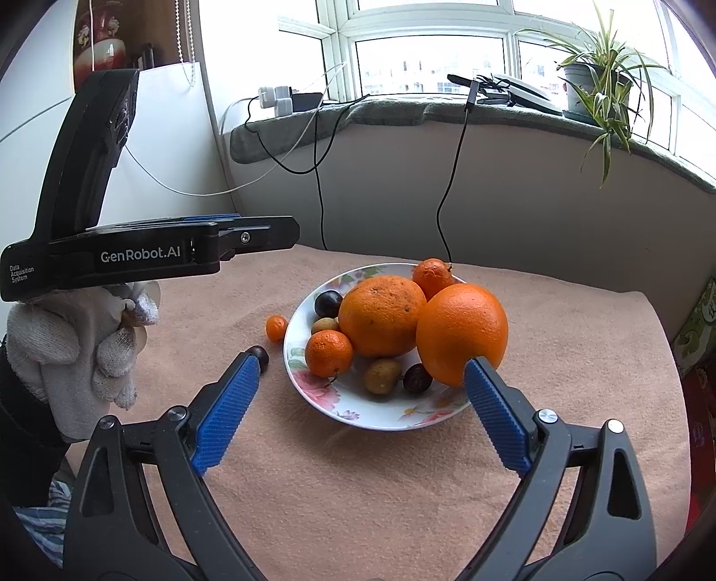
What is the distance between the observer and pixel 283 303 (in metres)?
0.308

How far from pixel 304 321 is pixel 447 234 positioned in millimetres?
310

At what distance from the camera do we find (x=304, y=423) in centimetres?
19.1

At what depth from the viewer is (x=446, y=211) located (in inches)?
16.87

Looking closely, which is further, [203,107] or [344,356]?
[203,107]

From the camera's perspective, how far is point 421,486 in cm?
14.1

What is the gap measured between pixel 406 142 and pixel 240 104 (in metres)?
0.443

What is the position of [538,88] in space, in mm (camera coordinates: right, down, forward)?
(522, -568, 525)

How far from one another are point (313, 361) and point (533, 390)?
18.1cm

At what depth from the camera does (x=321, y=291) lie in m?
0.273

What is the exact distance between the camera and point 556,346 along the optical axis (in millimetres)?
210

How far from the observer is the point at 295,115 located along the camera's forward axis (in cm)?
42.8

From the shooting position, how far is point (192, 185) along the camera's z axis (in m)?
0.491

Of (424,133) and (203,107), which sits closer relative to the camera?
(424,133)

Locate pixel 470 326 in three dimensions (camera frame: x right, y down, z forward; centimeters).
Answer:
(6.5, 2.6, 15.2)

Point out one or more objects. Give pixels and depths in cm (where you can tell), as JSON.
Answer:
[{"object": "dark plum", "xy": [261, 355]}, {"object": "floral white bowl", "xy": [385, 418], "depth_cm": 16.5}, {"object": "small kumquat", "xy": [276, 328], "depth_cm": 25.5}]

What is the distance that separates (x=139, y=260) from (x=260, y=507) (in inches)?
6.79

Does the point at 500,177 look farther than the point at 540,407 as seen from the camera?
Yes
